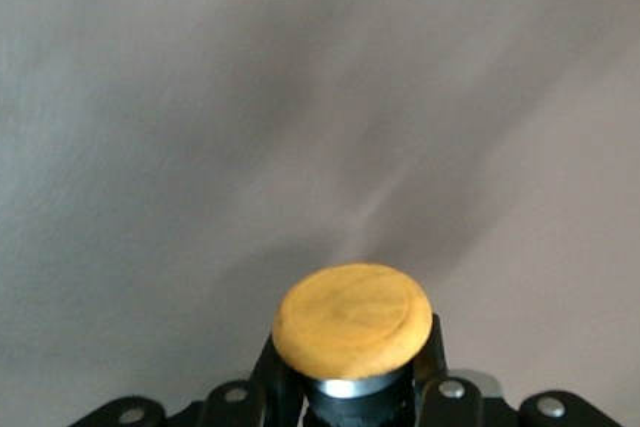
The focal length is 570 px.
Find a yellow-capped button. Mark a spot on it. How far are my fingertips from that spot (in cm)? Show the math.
Where the fingertips would meet: at (357, 343), depth ≈ 16.4 cm
Yellow-capped button: at (353, 321), depth ≈ 13.2 cm
Forward = object depth - fingertip depth = 13.2 - 16.4 = -3.2 cm
Right of the fingertips ≈ 0.1 cm
Down from the fingertips ≈ -1.7 cm
Total distance = √(forward² + right² + down²) = √((-3.2)² + 0.1² + (-1.7)²) = 3.6 cm
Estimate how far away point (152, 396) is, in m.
0.218
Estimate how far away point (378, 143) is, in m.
0.193
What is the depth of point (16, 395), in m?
0.203
